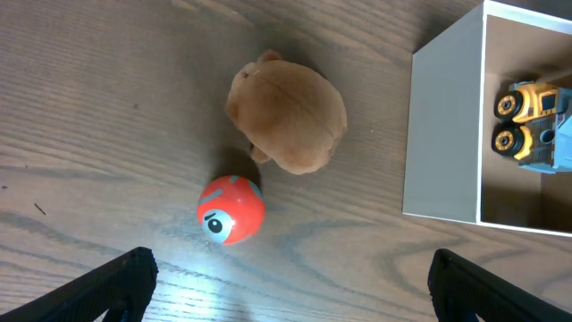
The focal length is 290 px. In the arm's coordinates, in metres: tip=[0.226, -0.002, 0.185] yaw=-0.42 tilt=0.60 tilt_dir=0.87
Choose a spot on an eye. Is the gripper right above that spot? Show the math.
Eye: pixel (217, 223)
Spot straight below the gripper: (252, 223)
Error right in the picture ≈ -0.028 m
Error up in the picture ≈ 0.001 m
Picture right, in the arm's axes = (cos(yaw), sin(yaw)) = (cos(-0.42), sin(-0.42)) = (0.913, -0.408)
Picture up, in the arm's axes = (-sin(yaw), cos(yaw)) = (0.408, 0.913)
Move = error right × picture right + error up × picture up = -0.028 × (0.913, -0.408) + 0.001 × (0.408, 0.913) = (-0.025, 0.012) m
Target = tip + move = (0.226, -0.002) + (-0.025, 0.012) = (0.201, 0.010) m
Length of the move = √((-0.025)² + 0.012²) = 0.028 m
Lined up (within 0.02 m)? 0.028 ≥ 0.02, so no
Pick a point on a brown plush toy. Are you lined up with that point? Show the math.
Brown plush toy: pixel (284, 105)
Spot straight below the gripper: (252, 223)
Error right in the picture ≈ 0.020 m
Error up in the picture ≈ 0.092 m
Picture right, in the arm's axes = (cos(yaw), sin(yaw)) = (cos(-0.42), sin(-0.42)) = (0.913, -0.408)
Picture up, in the arm's axes = (-sin(yaw), cos(yaw)) = (0.408, 0.913)
Move = error right × picture right + error up × picture up = 0.020 × (0.913, -0.408) + 0.092 × (0.408, 0.913) = (0.056, 0.076) m
Target = tip + move = (0.226, -0.002) + (0.056, 0.076) = (0.282, 0.074) m
Length of the move = √(0.056² + 0.076²) = 0.094 m
Lined up (within 0.02 m)? 0.094 ≥ 0.02, so no
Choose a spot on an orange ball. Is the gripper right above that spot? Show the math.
Orange ball: pixel (231, 201)
Spot straight below the gripper: (252, 223)
Error right in the picture ≈ -0.018 m
Error up in the picture ≈ 0.018 m
Picture right, in the arm's axes = (cos(yaw), sin(yaw)) = (cos(-0.42), sin(-0.42)) = (0.913, -0.408)
Picture up, in the arm's axes = (-sin(yaw), cos(yaw)) = (0.408, 0.913)
Move = error right × picture right + error up × picture up = -0.018 × (0.913, -0.408) + 0.018 × (0.408, 0.913) = (-0.009, 0.024) m
Target = tip + move = (0.226, -0.002) + (-0.009, 0.024) = (0.217, 0.022) m
Length of the move = √((-0.009)² + 0.024²) = 0.026 m
Lined up (within 0.02 m)? 0.026 ≥ 0.02, so no
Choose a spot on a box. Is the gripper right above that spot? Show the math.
Box: pixel (505, 46)
Spot straight below the gripper: (252, 223)
Error right in the picture ≈ 0.249 m
Error up in the picture ≈ 0.177 m
Picture right, in the arm's axes = (cos(yaw), sin(yaw)) = (cos(-0.42), sin(-0.42)) = (0.913, -0.408)
Picture up, in the arm's axes = (-sin(yaw), cos(yaw)) = (0.408, 0.913)
Move = error right × picture right + error up × picture up = 0.249 × (0.913, -0.408) + 0.177 × (0.408, 0.913) = (0.300, 0.060) m
Target = tip + move = (0.226, -0.002) + (0.300, 0.060) = (0.526, 0.058) m
Length of the move = √(0.300² + 0.060²) = 0.306 m
Lined up (within 0.02 m)? 0.306 ≥ 0.02, so no
